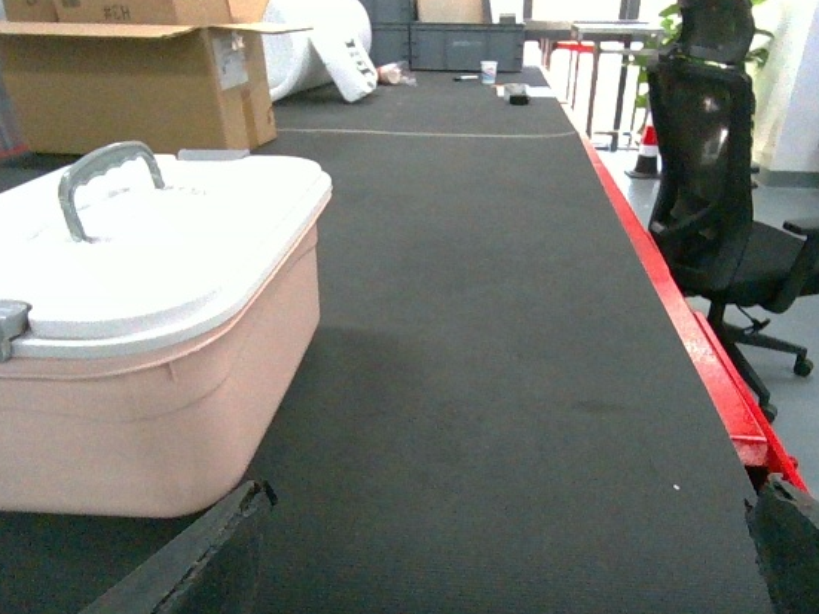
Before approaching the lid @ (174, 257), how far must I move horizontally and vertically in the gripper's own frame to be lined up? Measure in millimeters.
172 millimeters left, then 48 millimeters down.
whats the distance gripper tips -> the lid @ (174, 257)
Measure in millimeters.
Around 302 millimeters.
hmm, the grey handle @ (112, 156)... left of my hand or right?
Left.
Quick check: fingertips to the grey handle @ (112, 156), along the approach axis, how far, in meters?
Around 0.339 meters.
